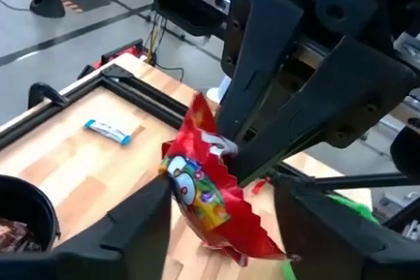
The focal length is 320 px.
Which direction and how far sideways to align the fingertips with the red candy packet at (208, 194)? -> left: 0.6 cm
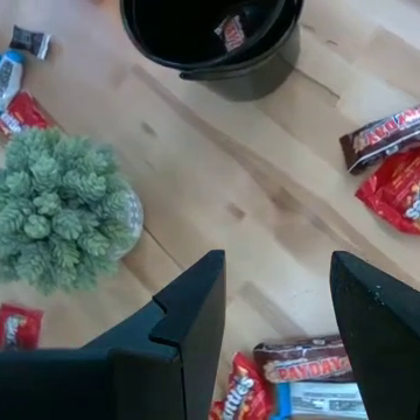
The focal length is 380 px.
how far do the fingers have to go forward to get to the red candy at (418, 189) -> roughly 20.6 cm
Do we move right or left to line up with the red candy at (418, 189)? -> right
